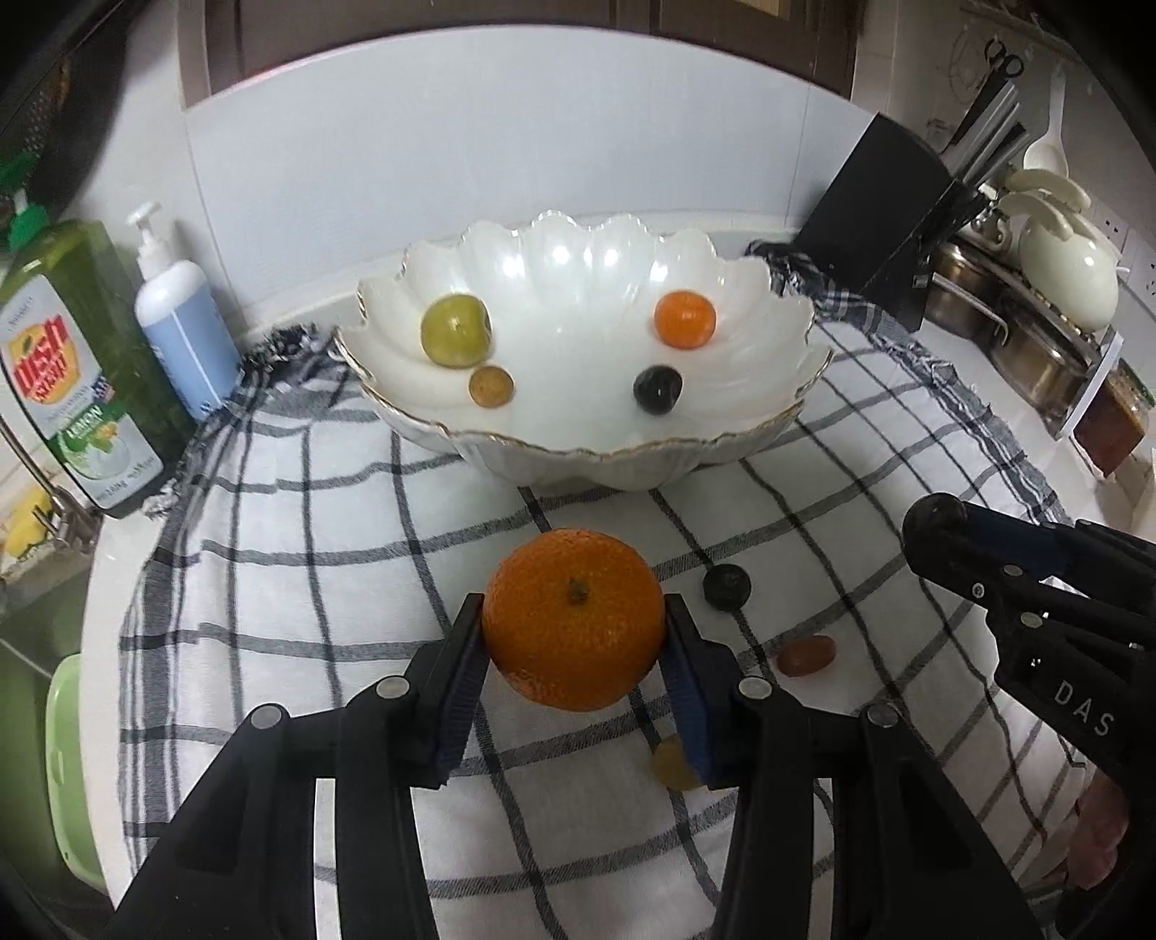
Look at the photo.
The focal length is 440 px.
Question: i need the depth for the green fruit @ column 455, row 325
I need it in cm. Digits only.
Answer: 25.5

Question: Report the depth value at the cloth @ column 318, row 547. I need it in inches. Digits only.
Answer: 8.1

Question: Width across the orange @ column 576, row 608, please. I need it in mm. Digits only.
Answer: 43

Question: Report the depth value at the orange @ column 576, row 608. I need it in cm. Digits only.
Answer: 9.3

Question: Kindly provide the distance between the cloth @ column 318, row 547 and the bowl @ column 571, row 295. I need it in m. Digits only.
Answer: 0.263

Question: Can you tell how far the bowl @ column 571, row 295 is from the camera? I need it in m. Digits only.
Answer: 0.334

